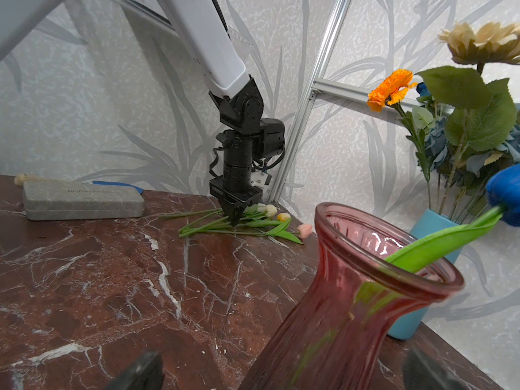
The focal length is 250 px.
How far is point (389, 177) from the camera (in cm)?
65.2
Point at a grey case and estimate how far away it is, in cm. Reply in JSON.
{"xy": [54, 199], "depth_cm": 38.0}
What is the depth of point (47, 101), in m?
0.493
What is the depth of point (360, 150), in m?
0.710
